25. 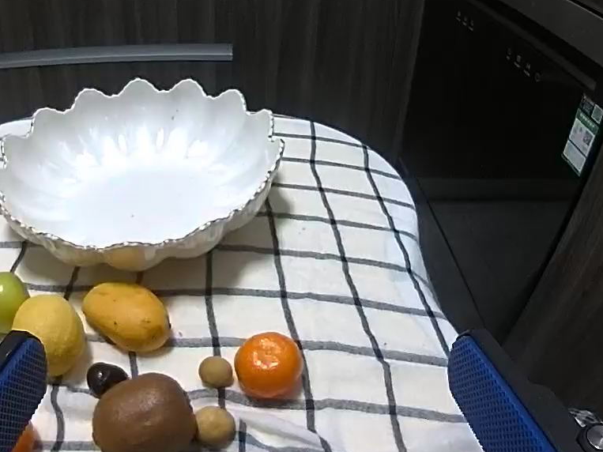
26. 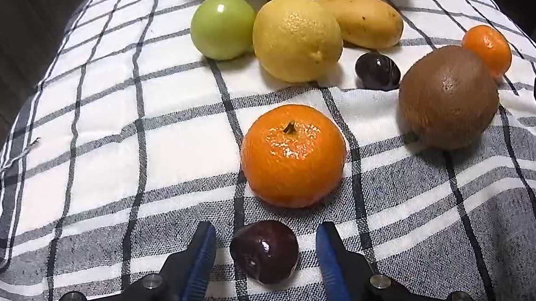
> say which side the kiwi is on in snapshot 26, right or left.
Right
